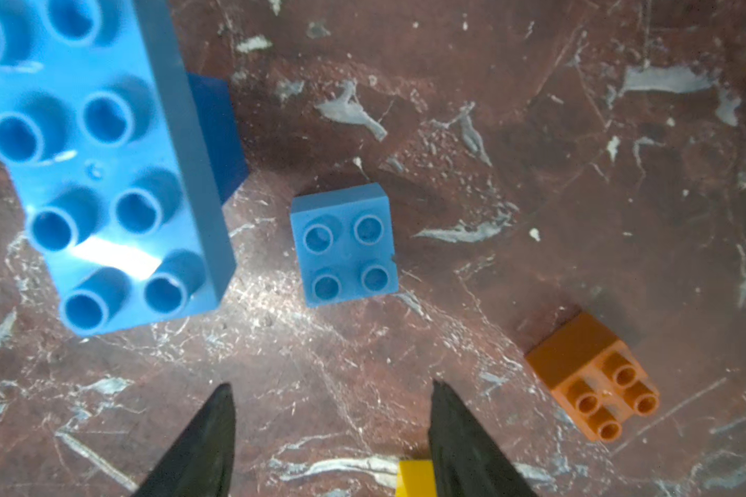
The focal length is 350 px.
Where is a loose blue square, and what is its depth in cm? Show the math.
Location: (346, 244)
Opposite edges: (296, 253), (392, 236)
Apparent size = √((392 − 296)² + (253 − 236)²) = 97 px
Physical size ≈ 3.2 cm
Depth = focal length × physical size ÷ apparent size = 350 × 3.2 ÷ 97 = 11.5 cm
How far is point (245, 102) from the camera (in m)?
0.122
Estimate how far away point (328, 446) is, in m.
0.158
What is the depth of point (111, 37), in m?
0.061
